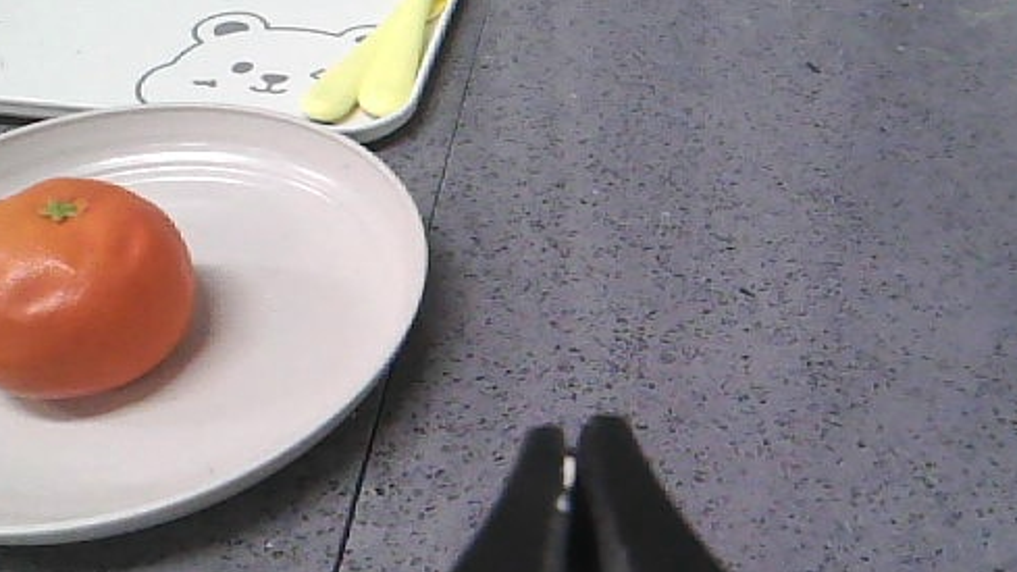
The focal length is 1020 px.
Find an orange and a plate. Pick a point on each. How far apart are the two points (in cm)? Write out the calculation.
Orange: pixel (65, 292), depth ≈ 29.7 cm
Plate: pixel (300, 225), depth ≈ 39.5 cm
Offset in the image plane ≈ 4.5 cm
Depth offset = 39.5 - 29.7 = 9.8 cm
Straight-line distance = √(offset in the image plane² + depth offset²) = √(4.5² + 9.8²) = 10.8 cm
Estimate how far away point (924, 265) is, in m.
0.402
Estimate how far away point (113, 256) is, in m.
0.306
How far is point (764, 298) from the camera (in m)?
0.383
